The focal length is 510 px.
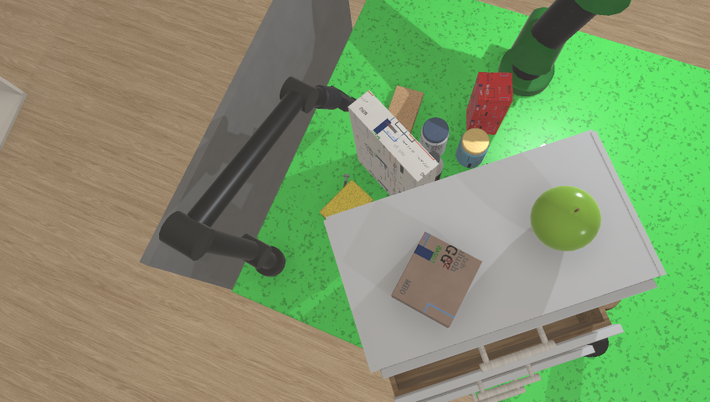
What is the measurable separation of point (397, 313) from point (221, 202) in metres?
0.35

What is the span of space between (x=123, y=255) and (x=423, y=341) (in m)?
1.63

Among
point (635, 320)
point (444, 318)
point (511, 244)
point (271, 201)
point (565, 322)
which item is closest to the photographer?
point (444, 318)

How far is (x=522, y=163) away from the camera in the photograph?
2.105 ft

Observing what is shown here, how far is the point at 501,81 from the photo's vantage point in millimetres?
1098

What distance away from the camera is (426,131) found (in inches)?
45.78

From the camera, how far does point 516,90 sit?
1.27 meters

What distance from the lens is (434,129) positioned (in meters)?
1.16

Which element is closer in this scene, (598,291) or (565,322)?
(598,291)

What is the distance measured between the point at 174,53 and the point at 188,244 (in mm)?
1642

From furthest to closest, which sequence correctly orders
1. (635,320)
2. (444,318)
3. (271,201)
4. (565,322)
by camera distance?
(271,201) > (635,320) > (565,322) > (444,318)

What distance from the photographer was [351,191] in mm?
1233

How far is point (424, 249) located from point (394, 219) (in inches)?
2.47

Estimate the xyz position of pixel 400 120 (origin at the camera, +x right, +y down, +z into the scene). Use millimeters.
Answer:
(115, -203, 1271)

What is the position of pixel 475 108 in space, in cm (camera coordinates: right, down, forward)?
(27.1, -20.8, 113.8)

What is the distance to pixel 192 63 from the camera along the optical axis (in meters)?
2.11

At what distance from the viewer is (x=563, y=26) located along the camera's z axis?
3.370ft

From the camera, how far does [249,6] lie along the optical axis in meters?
2.16

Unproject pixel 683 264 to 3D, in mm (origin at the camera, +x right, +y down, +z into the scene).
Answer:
(754, 145, 1158)

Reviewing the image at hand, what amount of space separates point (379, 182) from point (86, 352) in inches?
52.43

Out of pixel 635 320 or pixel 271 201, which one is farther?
pixel 271 201

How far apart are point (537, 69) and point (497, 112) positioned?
14.6 centimetres

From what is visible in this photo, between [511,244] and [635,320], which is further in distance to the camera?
[635,320]
